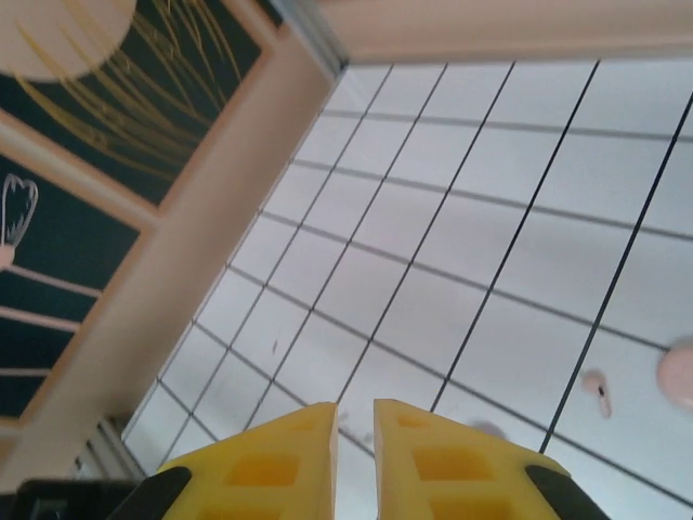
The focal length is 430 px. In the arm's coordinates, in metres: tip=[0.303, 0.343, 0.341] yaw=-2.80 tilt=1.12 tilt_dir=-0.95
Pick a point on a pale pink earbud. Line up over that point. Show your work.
Pale pink earbud: at (592, 378)
Spot straight below the gripper: (565, 507)
Offset right in the image ≈ 0.046 m
Offset up in the image ≈ 0.091 m
Image right, in the arm's axes = (cos(yaw), sin(yaw)) = (cos(-2.80), sin(-2.80)) = (-0.942, -0.335)
Image up, in the arm's axes = (-sin(yaw), cos(yaw)) = (0.335, -0.942)
Move = offset right * image right + offset up * image up = 0.046 * (-0.942, -0.335) + 0.091 * (0.335, -0.942) = (-0.013, -0.101) m
Goal = tip + move = (0.303, 0.343) + (-0.013, -0.101) = (0.290, 0.242) m
Length of the move = sqrt((-0.013)^2 + (-0.101)^2) = 0.102 m
Lined up before the move (within 0.02 m)? 0.102 >= 0.02, so no
